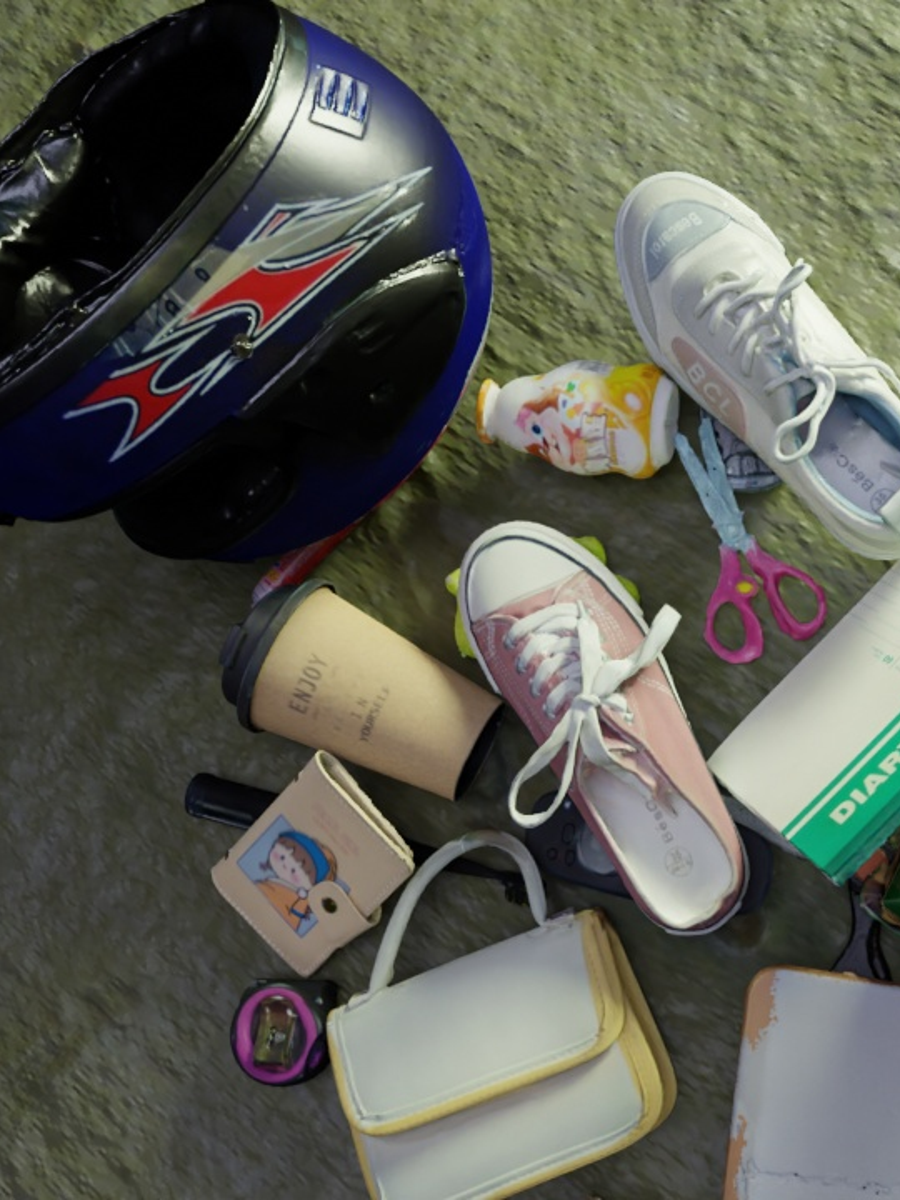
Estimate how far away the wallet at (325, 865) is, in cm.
82.9
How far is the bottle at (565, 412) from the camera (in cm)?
84.5
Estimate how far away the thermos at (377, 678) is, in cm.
83.3
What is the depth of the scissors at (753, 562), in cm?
82.0
